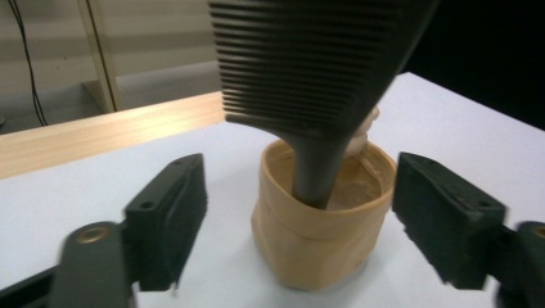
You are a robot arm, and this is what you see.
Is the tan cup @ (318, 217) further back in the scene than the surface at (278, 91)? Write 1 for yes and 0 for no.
1

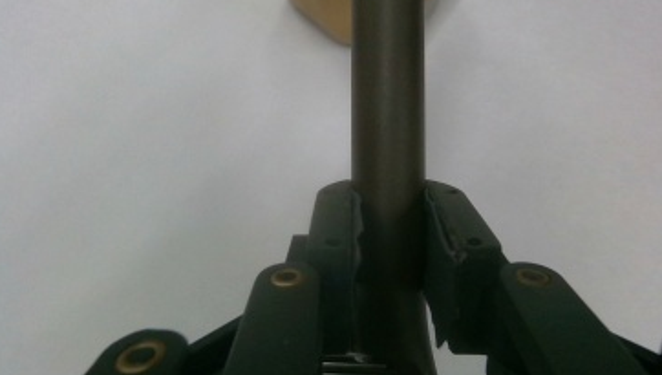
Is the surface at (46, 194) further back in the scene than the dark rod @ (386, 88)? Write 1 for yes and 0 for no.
1

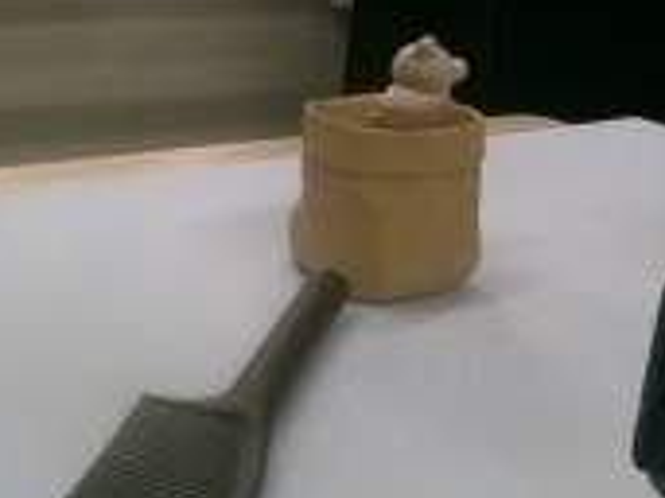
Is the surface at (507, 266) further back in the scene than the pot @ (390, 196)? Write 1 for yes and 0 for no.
1

